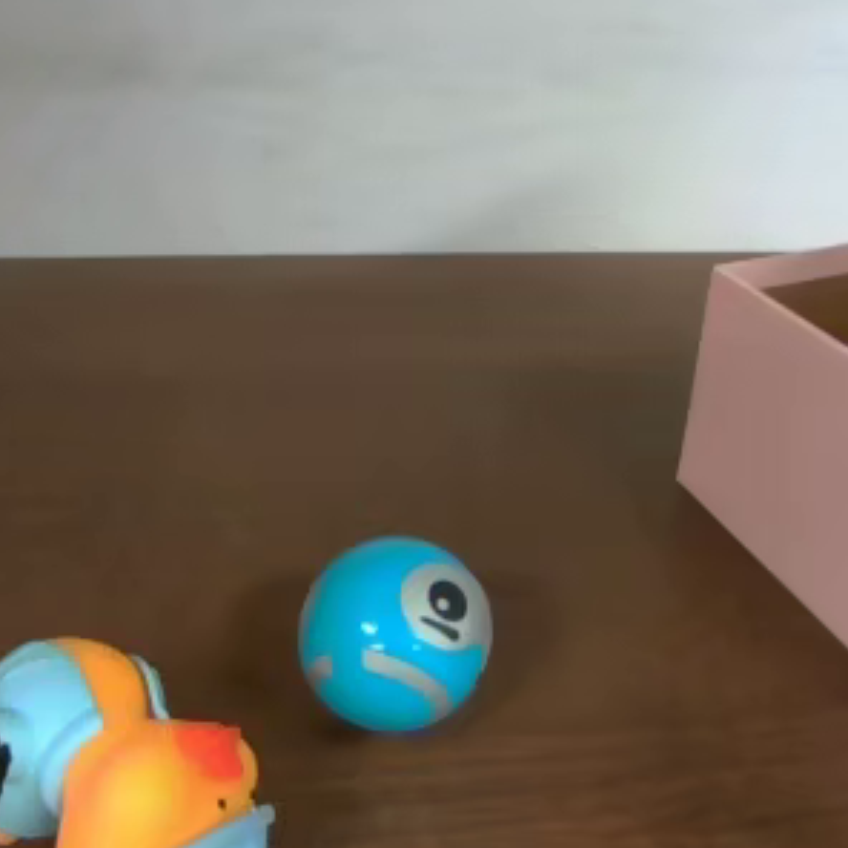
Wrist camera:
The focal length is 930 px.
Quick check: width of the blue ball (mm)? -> About 55 millimeters
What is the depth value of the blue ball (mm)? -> About 260 millimeters
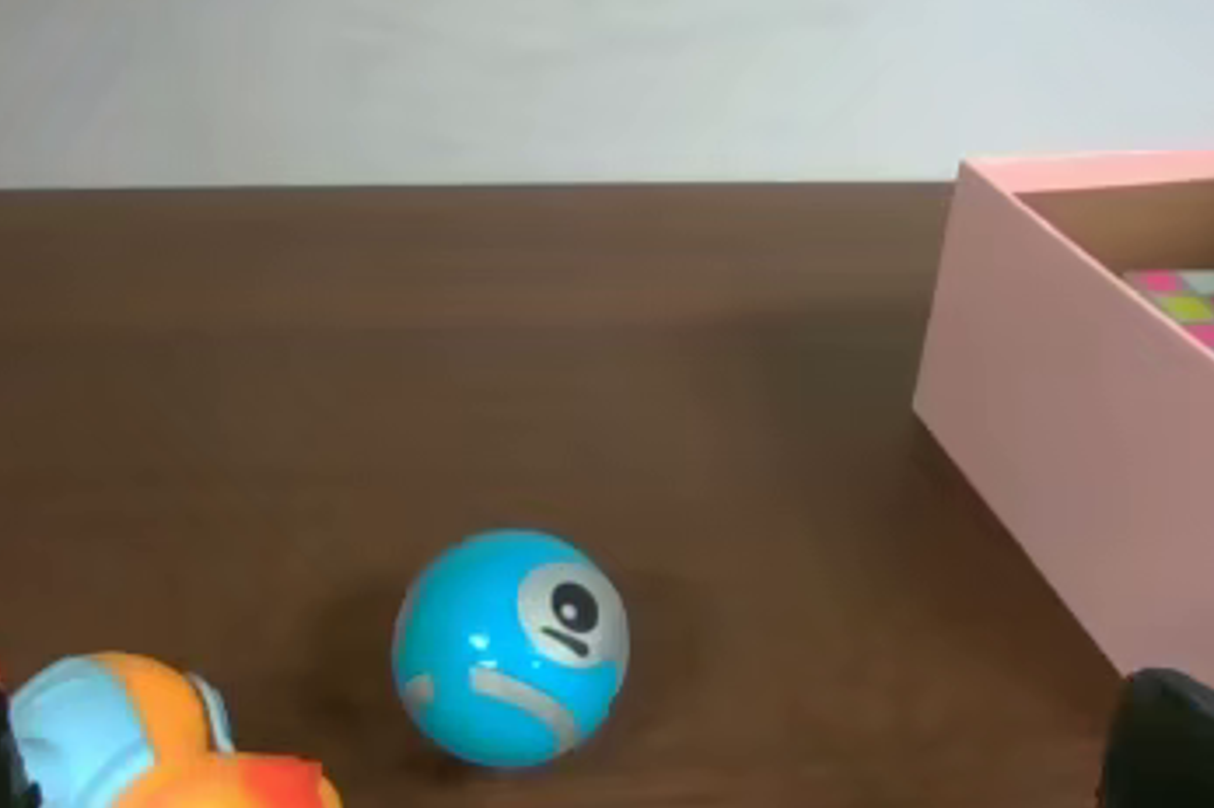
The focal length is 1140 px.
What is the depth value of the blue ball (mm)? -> About 261 millimeters
